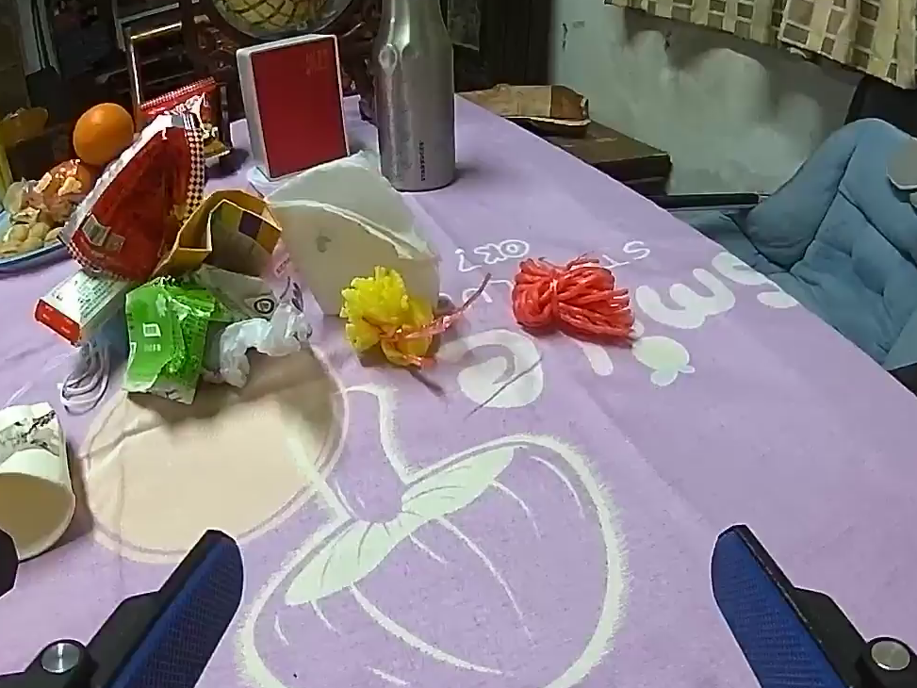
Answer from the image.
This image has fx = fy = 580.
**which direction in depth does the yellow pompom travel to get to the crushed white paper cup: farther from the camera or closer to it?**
Closer.

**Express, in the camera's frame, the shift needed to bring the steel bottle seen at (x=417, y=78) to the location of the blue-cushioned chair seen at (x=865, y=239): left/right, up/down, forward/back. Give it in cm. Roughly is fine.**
64 cm right, 5 cm down and 27 cm forward.

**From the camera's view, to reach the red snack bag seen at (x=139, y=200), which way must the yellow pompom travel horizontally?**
Left.

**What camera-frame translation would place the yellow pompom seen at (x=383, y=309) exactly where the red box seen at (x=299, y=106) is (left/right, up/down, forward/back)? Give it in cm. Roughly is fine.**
14 cm left, 25 cm up and 25 cm forward.

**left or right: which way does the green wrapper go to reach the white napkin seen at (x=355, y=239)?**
Right.

